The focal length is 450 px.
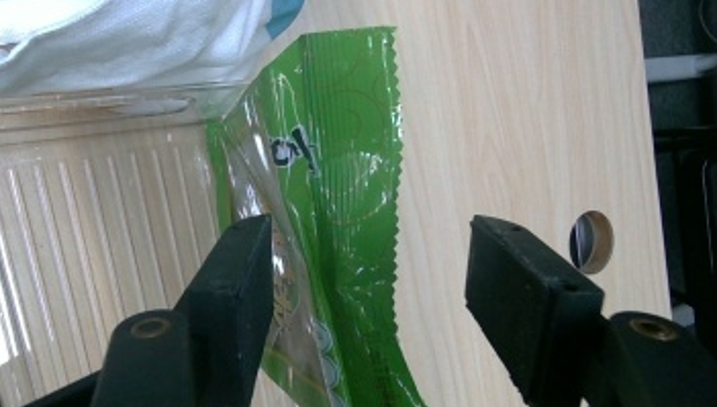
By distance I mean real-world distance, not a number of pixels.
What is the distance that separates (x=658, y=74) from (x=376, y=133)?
4.857 feet

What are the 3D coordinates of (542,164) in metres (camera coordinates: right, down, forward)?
(0.130, -0.027, 0.324)

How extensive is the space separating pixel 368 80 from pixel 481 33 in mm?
229

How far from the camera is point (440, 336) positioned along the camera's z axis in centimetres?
29.0

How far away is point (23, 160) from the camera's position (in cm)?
19.3

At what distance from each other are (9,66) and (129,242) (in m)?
0.117

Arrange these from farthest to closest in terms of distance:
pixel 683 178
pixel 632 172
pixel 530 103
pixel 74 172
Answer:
pixel 683 178
pixel 632 172
pixel 530 103
pixel 74 172

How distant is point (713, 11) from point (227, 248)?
187.7 cm

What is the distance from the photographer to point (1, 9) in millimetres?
130

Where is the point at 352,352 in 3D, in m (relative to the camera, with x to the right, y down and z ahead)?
(-0.002, 0.035, 0.104)

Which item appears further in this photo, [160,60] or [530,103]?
[530,103]

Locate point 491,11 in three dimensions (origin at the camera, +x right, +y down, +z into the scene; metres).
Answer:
(0.087, -0.127, 0.303)

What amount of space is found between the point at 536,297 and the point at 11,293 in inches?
8.71

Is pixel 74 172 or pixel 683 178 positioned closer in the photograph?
pixel 74 172

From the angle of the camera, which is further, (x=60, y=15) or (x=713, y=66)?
(x=713, y=66)

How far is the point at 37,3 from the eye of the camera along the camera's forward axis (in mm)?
135

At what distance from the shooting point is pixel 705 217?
0.791 m

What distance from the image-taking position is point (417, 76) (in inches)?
11.02

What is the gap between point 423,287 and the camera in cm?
28.4

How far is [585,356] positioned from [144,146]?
207 mm

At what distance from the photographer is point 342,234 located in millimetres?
105

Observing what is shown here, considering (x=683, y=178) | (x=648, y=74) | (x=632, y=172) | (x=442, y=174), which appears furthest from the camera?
(x=648, y=74)

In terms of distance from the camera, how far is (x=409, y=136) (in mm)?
278
